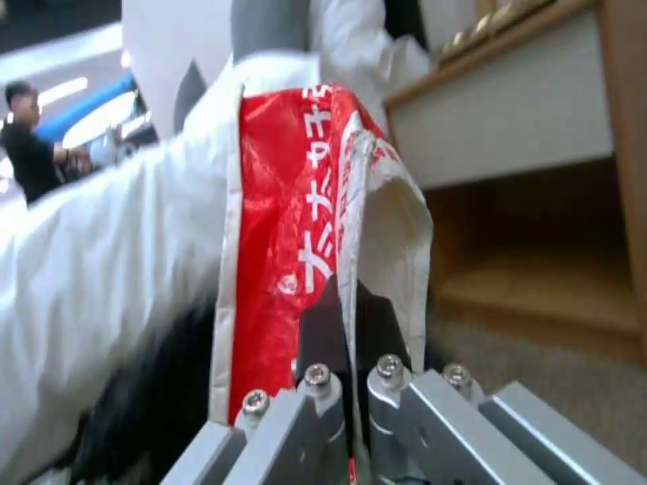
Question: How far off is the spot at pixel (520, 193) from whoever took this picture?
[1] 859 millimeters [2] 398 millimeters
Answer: 1

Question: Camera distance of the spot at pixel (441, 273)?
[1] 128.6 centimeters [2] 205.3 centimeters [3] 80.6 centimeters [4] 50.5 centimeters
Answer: 3

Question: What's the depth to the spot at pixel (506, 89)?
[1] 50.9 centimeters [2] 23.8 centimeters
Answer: 1

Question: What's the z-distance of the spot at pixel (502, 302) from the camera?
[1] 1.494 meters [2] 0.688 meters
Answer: 2

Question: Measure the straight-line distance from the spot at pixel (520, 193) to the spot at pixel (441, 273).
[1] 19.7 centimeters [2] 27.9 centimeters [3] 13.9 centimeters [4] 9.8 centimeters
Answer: 2

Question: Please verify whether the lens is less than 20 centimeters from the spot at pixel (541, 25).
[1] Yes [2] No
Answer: 2

